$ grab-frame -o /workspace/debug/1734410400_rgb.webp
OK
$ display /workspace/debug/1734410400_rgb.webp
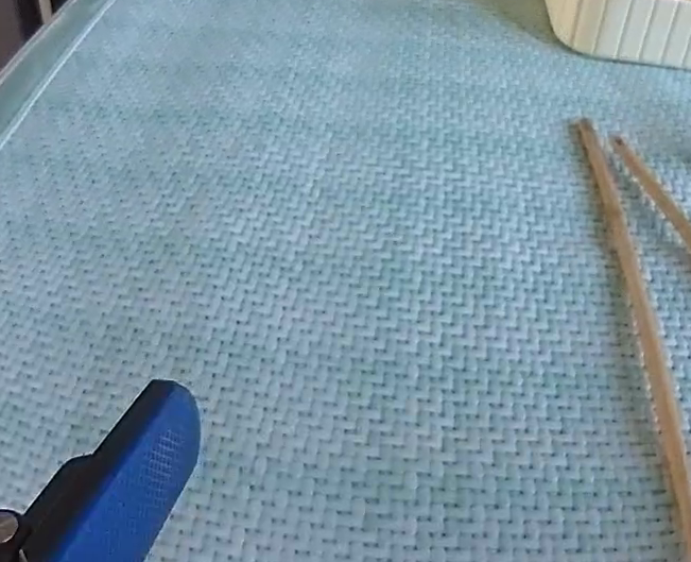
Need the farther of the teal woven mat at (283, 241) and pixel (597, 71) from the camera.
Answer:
Pixel (597, 71).
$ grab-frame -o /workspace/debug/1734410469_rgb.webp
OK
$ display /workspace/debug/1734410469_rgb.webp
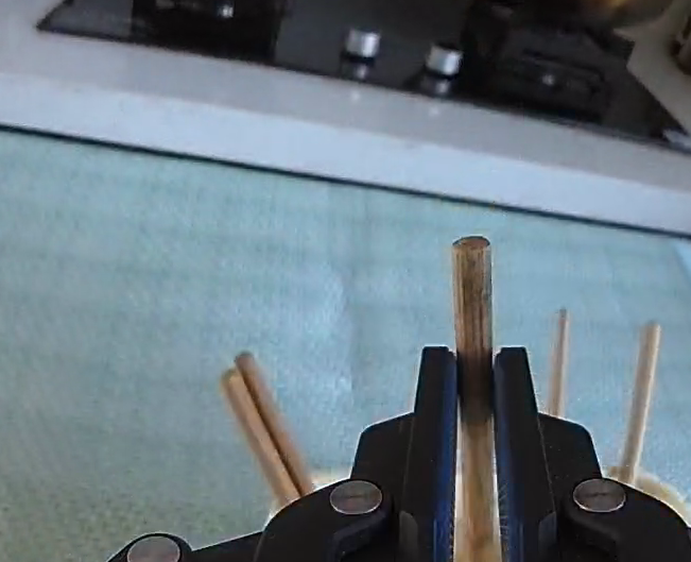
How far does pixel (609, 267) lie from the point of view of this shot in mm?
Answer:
Approx. 567 mm.
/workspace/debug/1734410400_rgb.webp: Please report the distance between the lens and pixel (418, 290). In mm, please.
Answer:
Approx. 248 mm.
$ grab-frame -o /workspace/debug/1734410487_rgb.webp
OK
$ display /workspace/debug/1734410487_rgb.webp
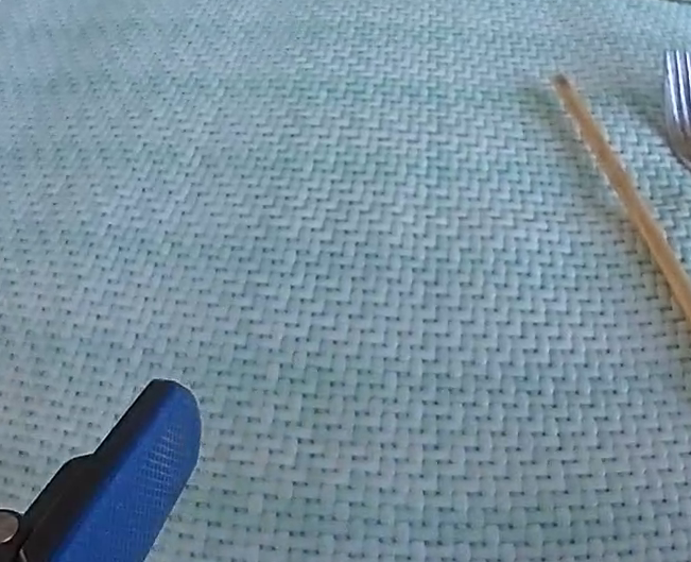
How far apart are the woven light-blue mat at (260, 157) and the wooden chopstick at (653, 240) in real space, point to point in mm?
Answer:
Approx. 151 mm.
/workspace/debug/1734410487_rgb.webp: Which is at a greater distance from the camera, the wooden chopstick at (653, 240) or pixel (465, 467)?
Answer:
The wooden chopstick at (653, 240).
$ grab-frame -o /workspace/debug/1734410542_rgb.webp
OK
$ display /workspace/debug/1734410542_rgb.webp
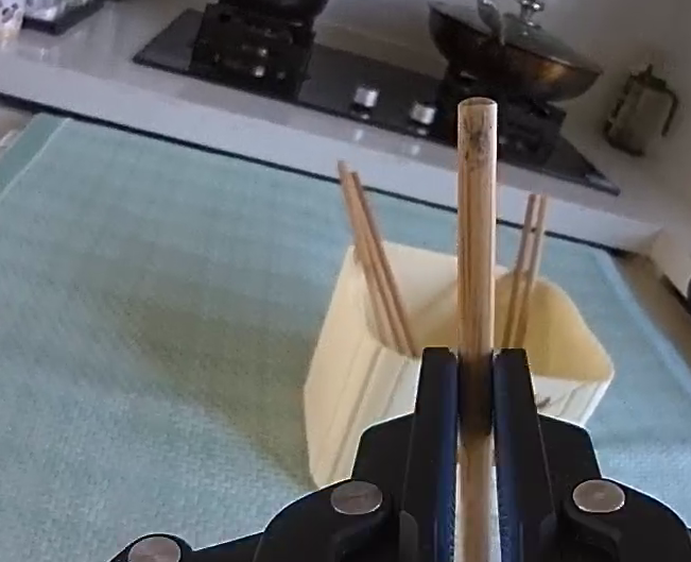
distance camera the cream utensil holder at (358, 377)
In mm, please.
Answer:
Approx. 359 mm.
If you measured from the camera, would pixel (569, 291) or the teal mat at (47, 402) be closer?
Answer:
The teal mat at (47, 402).
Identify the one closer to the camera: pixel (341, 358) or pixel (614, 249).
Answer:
Pixel (341, 358).
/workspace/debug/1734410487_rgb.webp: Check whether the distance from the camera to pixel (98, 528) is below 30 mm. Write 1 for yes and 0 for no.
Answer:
0
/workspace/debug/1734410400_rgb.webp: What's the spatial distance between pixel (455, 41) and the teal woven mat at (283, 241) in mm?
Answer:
Approx. 190 mm.
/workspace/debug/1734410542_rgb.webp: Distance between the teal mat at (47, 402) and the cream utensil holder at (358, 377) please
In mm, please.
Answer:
Approx. 205 mm.
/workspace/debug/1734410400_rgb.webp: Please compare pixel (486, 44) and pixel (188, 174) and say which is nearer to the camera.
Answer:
Pixel (188, 174).
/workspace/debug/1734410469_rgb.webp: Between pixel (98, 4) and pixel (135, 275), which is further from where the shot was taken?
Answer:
Pixel (98, 4).
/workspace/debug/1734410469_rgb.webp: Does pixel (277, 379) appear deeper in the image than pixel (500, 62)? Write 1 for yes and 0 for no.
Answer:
0
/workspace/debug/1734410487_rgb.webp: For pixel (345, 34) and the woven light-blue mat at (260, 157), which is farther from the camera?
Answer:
Pixel (345, 34).
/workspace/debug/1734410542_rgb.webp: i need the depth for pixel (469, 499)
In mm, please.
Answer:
Approx. 114 mm.
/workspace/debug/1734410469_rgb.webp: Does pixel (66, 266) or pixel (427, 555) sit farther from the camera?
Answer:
Pixel (66, 266).
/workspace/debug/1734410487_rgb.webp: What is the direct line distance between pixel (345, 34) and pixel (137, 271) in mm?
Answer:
Approx. 152 mm.
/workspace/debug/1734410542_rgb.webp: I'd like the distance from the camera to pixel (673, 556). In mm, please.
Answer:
Approx. 65 mm.
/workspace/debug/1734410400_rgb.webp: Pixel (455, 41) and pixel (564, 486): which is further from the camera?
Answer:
Pixel (455, 41).
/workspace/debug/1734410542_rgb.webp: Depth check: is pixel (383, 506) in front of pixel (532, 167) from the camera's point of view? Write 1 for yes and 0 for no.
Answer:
1
